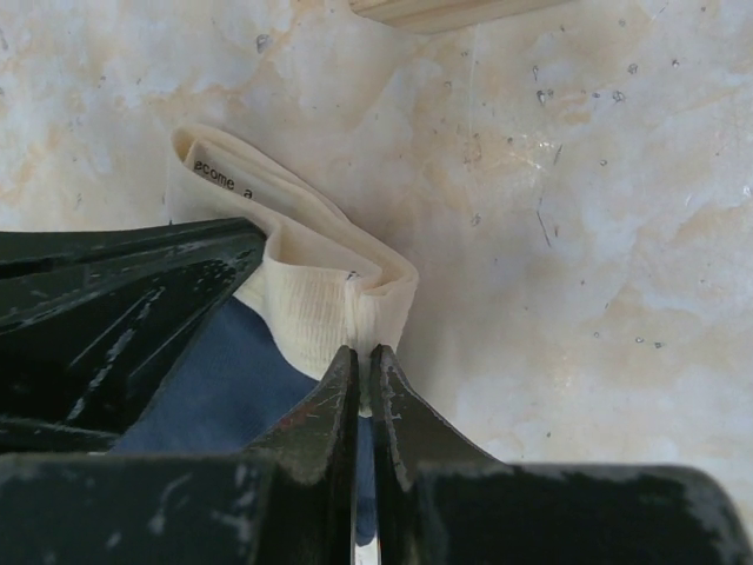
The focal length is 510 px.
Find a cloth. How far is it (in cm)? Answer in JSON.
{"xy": [328, 291], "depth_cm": 14.8}
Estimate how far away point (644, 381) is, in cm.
16.3
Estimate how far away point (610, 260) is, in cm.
15.7
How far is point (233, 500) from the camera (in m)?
0.03
